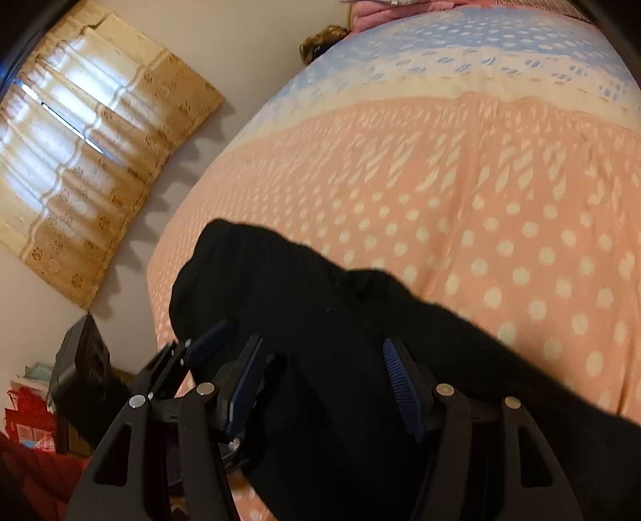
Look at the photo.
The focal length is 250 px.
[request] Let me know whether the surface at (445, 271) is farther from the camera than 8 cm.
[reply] yes
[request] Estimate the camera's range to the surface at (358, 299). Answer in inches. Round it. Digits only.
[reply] 6
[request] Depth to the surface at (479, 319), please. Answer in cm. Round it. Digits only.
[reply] 10
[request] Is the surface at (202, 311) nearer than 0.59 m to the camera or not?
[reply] yes
